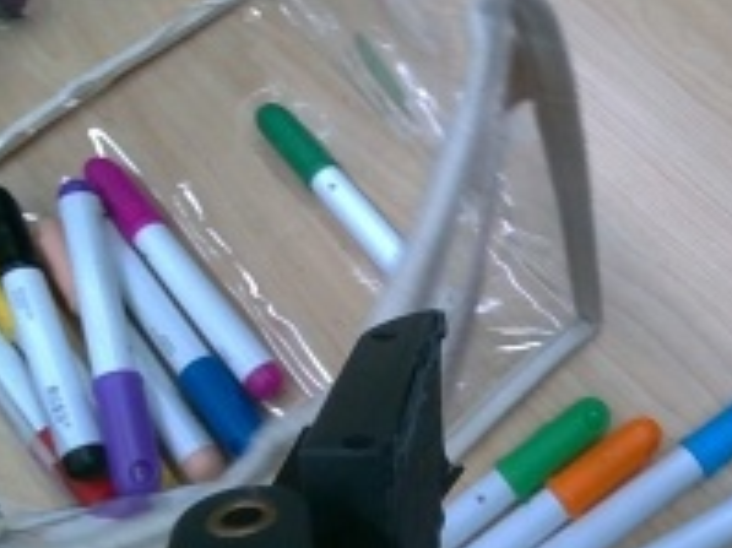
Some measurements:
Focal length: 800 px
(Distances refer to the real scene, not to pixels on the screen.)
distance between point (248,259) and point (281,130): 58 mm.
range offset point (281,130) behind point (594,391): 61 mm.
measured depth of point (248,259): 353 mm.
